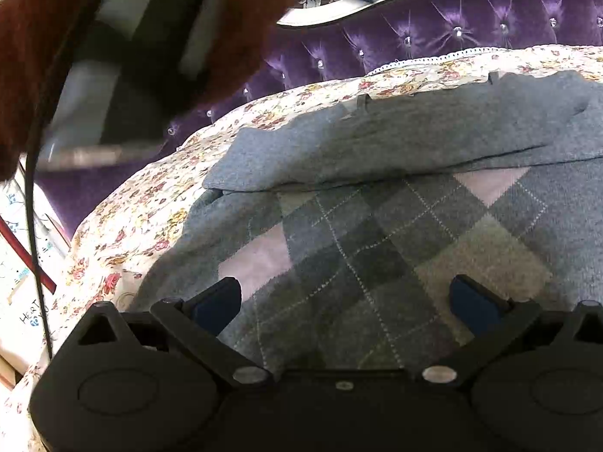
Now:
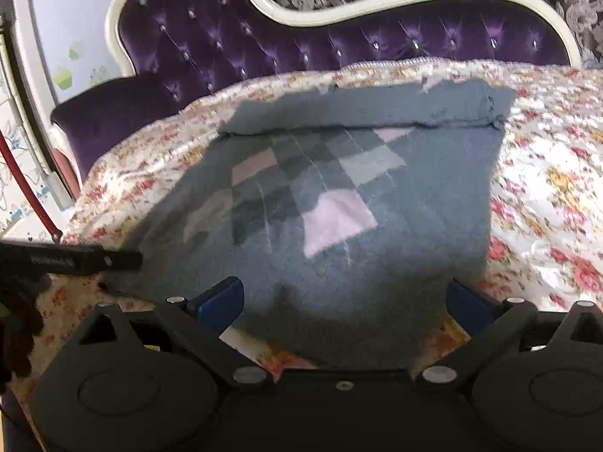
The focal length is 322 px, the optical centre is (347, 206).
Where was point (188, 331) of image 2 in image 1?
on the gripper
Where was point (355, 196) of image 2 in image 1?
hidden
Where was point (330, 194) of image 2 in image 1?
hidden
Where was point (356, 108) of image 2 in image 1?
[411, 131]
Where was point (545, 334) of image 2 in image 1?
on the gripper
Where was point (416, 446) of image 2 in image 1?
on the gripper
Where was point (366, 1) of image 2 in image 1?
out of view
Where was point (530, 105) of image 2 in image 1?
out of view
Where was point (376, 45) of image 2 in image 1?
[408, 39]
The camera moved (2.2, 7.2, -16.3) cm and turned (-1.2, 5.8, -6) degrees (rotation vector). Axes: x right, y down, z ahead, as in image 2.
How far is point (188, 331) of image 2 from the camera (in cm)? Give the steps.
Match in image 1: it moves with the camera, so can't triangulate
Estimated depth ≈ 6.9 cm
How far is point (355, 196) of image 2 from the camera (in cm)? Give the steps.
Match in image 1: hidden, so can't triangulate
Estimated depth ≈ 25.3 cm
